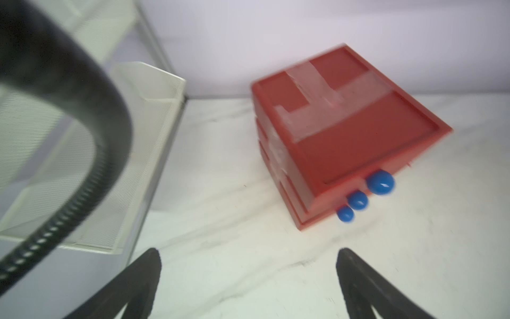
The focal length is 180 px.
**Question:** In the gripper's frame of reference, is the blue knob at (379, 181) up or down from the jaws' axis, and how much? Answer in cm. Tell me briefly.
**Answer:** It's 3.4 cm down in the gripper's frame.

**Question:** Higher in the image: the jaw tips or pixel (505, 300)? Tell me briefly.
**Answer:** In the image, the jaw tips appear higher than pixel (505, 300).

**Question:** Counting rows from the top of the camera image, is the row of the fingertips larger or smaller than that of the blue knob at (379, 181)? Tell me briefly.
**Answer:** The row number is larger for the fingertips.

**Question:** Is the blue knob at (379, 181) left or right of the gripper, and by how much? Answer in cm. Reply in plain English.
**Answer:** 15.5 cm to the right to line up with the blue knob at (379, 181).

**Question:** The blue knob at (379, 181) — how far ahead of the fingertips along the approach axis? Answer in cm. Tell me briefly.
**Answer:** 11.8 cm in the pointing direction.

